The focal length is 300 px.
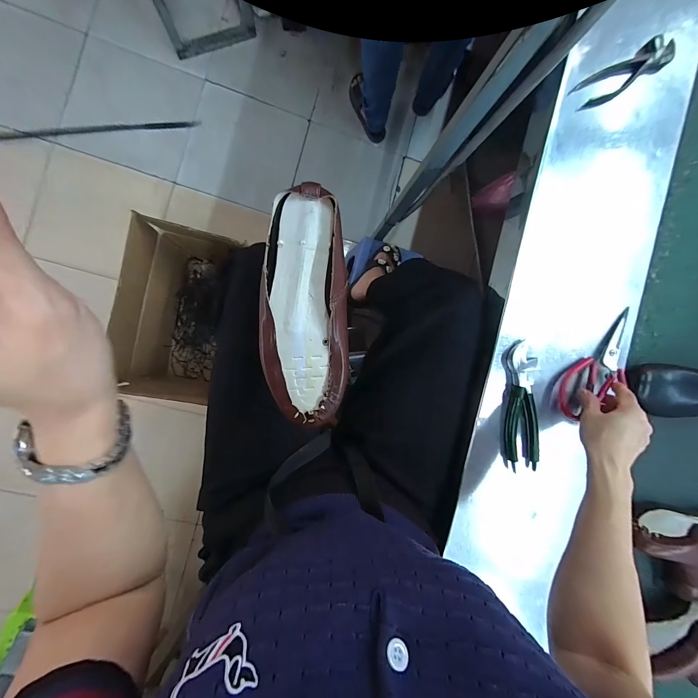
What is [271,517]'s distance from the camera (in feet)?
1.112

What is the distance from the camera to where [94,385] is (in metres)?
0.146

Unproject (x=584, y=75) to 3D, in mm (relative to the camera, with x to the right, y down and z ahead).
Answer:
(369, -429, 466)

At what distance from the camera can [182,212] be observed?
1067 millimetres

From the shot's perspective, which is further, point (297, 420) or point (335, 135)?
point (335, 135)

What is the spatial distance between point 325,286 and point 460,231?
1.191m

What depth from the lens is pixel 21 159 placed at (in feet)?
3.123

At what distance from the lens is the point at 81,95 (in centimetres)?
100.0

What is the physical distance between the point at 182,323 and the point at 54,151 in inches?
27.70

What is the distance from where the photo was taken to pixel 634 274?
1.537ft

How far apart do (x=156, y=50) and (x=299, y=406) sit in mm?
1540

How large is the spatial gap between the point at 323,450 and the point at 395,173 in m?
1.185

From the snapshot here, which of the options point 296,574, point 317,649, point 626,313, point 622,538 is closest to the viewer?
point 317,649

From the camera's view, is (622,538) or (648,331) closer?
(622,538)

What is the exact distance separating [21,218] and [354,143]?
119.6cm

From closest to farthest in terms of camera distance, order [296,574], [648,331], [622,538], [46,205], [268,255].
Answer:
[296,574] → [268,255] → [622,538] → [648,331] → [46,205]

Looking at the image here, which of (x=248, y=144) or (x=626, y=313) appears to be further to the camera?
(x=248, y=144)

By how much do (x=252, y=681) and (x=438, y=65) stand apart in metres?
1.549

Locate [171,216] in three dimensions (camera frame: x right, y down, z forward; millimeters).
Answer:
(-645, -482, 1077)

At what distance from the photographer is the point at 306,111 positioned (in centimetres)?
114.6

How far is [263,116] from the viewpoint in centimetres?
112.0

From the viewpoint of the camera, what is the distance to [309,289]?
0.932 feet

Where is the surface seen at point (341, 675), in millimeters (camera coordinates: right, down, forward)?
(-4, 169, 153)
